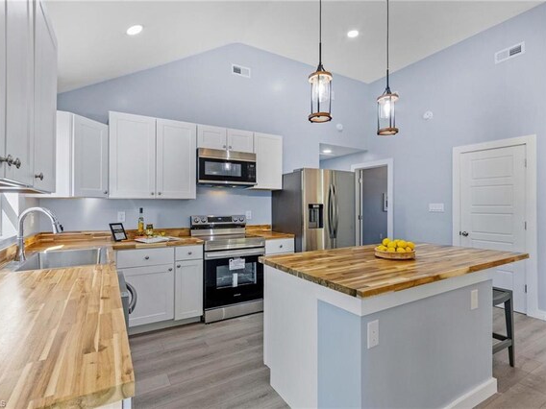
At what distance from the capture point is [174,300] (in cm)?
318

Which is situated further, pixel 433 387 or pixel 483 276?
pixel 483 276

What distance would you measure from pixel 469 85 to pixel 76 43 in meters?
4.70

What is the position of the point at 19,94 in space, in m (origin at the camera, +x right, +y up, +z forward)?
(-1.00, 0.44, 1.17)

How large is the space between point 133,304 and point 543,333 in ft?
13.1

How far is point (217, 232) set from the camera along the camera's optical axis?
3.94 m

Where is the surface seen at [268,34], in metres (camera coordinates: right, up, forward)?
(-0.06, 2.34, 4.05)

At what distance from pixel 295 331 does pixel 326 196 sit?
2.56 m

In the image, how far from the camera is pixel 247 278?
3689mm

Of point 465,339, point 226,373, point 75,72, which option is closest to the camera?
point 465,339

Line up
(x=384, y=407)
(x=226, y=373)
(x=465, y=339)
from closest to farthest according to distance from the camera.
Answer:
(x=384, y=407), (x=465, y=339), (x=226, y=373)

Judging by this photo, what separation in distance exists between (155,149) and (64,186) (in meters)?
0.99

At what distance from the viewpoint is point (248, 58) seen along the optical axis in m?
4.38

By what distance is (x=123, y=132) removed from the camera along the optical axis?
127 inches

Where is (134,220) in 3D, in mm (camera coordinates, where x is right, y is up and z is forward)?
(-1684, -192, 3578)

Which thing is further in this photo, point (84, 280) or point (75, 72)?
point (75, 72)

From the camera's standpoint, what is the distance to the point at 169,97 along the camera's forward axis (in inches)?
151

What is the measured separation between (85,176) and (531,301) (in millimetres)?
5165

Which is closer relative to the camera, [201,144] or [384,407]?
[384,407]

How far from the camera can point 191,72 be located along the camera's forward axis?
13.1ft

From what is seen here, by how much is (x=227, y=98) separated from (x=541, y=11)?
3.92 metres

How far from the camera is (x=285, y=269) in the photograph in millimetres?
1848

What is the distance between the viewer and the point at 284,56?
183 inches
